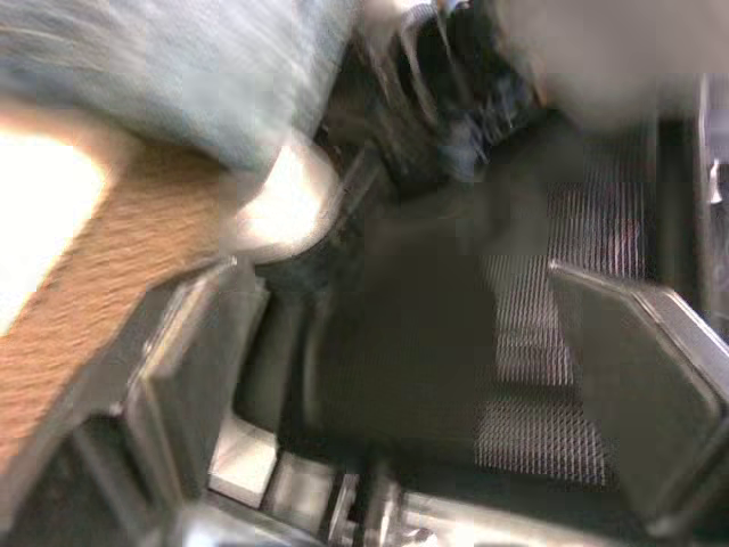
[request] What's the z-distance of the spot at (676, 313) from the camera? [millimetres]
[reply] Approx. 74 mm
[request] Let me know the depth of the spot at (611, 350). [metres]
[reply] Approx. 0.083 m
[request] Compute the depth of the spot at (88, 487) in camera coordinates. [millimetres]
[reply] Approx. 62 mm
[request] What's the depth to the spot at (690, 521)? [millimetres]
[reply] Approx. 69 mm
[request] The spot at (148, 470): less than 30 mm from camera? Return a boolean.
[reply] False
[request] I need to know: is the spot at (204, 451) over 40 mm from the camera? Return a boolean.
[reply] True
